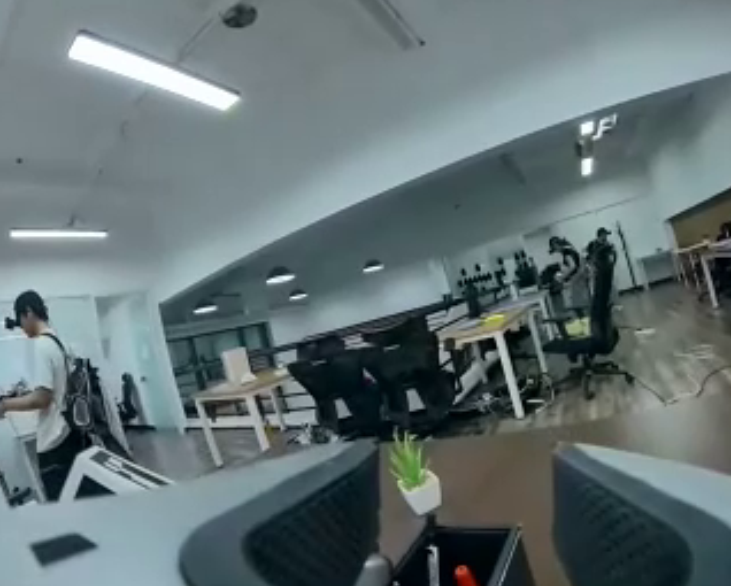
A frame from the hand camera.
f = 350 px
point column 150, row 219 compared to the slim white pen at pixel column 433, row 571, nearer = the slim white pen at pixel column 433, row 571
farther of point column 536, row 249 and point column 716, row 157 = point column 536, row 249
point column 665, row 72 or point column 242, row 198 in front = point column 665, row 72
